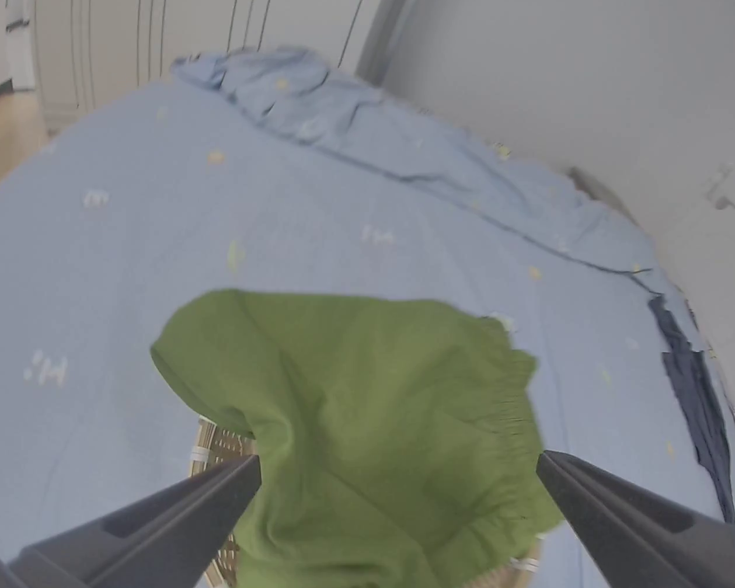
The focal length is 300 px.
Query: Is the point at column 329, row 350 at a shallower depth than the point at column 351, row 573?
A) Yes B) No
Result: B)
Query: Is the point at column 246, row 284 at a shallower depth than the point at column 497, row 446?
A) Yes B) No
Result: B)
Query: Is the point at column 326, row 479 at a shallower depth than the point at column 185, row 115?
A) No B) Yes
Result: B)
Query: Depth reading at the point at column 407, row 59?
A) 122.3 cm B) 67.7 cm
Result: A)
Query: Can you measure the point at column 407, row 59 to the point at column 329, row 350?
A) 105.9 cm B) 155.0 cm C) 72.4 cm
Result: B)
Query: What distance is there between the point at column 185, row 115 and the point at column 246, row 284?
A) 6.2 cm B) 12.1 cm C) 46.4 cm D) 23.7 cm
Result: C)
